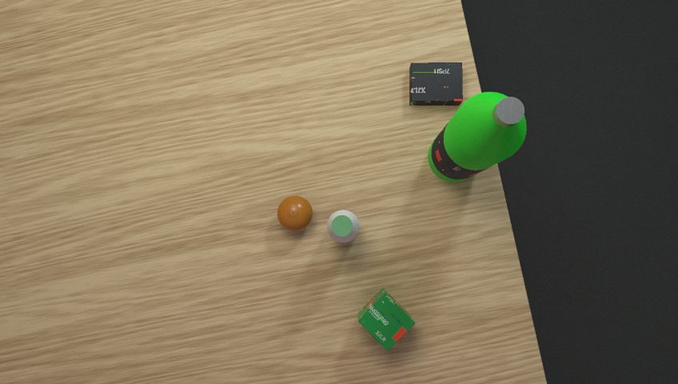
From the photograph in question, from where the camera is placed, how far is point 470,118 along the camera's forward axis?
56.9cm

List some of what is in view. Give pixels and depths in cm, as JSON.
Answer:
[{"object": "bottle", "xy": [343, 226], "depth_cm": 67.6}, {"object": "box", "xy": [436, 84], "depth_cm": 80.7}]

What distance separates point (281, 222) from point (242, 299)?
0.509 ft

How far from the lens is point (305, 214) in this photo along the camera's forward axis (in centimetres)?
77.5

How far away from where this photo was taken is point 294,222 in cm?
77.3

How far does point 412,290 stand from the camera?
807mm

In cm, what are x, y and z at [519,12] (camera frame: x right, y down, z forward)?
(61.0, -60.7, 161.9)

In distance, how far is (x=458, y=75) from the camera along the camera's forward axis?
2.646 ft

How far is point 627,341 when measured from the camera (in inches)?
59.52

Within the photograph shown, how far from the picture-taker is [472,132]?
0.568 metres

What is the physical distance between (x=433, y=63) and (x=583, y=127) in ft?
3.284

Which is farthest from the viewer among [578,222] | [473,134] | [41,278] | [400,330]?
[578,222]

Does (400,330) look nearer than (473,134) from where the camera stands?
No

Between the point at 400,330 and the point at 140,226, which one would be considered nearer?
the point at 400,330

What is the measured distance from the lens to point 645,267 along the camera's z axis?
5.017 feet

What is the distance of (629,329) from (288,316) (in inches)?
49.09

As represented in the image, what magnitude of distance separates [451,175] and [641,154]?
45.16 inches

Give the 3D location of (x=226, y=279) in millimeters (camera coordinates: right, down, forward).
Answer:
(-193, 150, 821)
